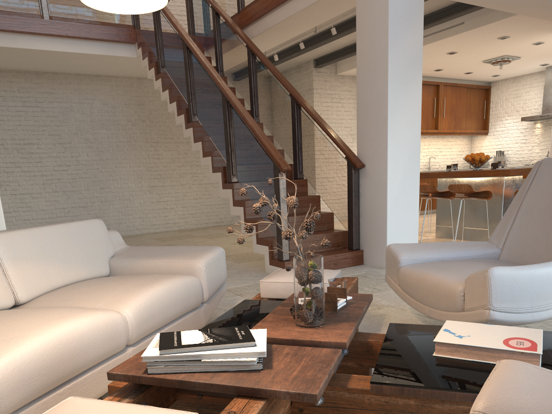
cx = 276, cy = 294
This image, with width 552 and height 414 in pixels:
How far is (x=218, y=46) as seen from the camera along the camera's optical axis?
22.6ft

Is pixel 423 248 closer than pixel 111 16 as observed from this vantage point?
Yes

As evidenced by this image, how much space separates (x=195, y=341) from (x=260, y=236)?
11.4 feet

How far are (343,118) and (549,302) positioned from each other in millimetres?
7998

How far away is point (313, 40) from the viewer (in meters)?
7.35

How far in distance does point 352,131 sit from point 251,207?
5.34 meters

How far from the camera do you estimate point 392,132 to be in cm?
449

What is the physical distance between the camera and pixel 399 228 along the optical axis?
188 inches

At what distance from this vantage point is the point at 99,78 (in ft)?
27.4

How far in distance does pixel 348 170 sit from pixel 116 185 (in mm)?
5501

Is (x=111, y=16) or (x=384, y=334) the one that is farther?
(x=111, y=16)

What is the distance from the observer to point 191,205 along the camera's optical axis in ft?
31.7

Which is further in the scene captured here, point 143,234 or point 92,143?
point 143,234

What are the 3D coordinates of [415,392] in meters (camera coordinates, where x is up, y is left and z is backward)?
(-0.29, -0.42, -1.41)

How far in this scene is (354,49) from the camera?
7886 mm

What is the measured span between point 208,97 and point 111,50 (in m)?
2.73

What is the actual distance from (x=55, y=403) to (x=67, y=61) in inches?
285

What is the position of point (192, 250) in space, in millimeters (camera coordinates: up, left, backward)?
(300, 564, -3185)

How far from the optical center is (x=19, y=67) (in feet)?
24.7

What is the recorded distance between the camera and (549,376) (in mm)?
1008

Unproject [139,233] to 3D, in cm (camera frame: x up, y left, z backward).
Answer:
(121, 268, -921)

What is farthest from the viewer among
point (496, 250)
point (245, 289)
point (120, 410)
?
point (245, 289)

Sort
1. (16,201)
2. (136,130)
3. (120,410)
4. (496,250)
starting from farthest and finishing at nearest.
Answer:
1. (136,130)
2. (16,201)
3. (496,250)
4. (120,410)
